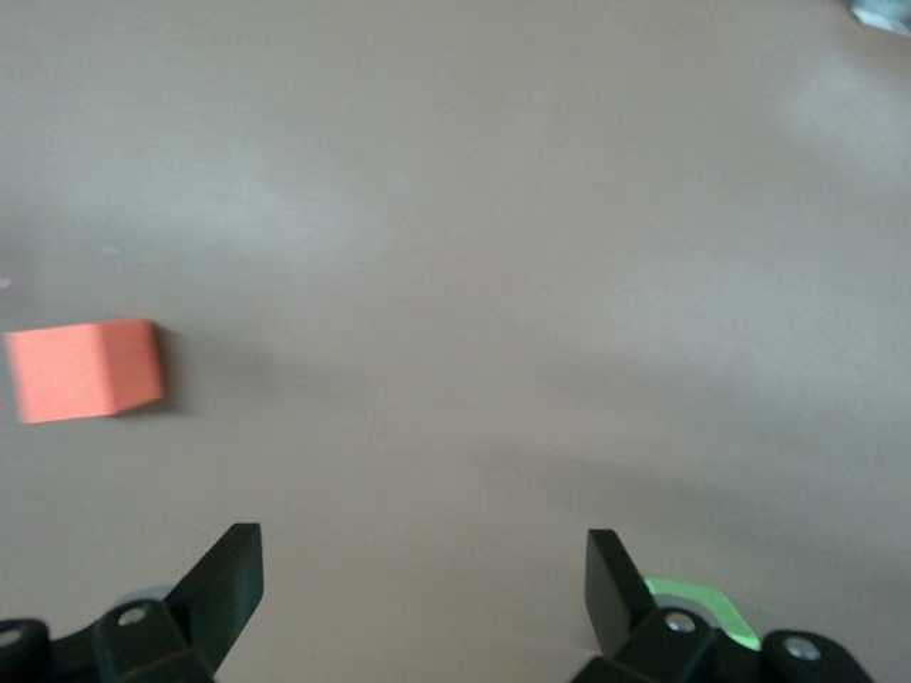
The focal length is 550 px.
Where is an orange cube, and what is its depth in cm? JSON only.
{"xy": [86, 370], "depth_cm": 35.9}
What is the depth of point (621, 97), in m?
0.393
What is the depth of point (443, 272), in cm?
40.8
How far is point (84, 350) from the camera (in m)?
0.358
